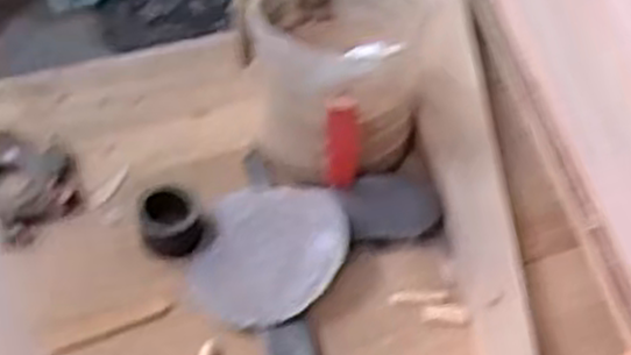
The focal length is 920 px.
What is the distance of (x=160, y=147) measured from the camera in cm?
73.2

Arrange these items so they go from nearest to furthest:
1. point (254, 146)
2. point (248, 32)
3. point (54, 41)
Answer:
point (248, 32), point (254, 146), point (54, 41)

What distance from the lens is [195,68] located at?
2.570 feet

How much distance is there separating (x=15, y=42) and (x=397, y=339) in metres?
1.415

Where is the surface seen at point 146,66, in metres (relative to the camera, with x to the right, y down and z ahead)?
(-0.143, -0.093, 0.783)

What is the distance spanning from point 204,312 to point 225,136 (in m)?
0.171

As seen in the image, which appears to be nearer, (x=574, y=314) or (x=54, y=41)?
(x=574, y=314)

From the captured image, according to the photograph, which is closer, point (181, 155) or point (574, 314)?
point (574, 314)

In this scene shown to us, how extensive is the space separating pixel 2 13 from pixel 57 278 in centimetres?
131.4

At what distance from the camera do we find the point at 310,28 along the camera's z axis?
0.698m

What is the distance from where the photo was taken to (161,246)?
65.8 centimetres

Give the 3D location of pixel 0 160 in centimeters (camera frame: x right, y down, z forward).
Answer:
(-23.4, -1.3, 69.9)

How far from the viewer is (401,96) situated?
2.075ft

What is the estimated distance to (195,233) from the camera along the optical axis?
2.182ft

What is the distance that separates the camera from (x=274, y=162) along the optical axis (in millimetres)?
709

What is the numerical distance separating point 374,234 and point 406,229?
0.025 metres

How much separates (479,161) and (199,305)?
8.86 inches

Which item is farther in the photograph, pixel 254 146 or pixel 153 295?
pixel 254 146

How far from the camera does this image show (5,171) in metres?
0.683

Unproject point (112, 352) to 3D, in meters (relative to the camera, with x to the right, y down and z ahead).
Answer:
(-0.133, 0.115, 0.613)

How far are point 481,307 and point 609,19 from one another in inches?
8.09

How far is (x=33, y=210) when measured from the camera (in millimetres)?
669

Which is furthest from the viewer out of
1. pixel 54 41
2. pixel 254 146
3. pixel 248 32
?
pixel 54 41
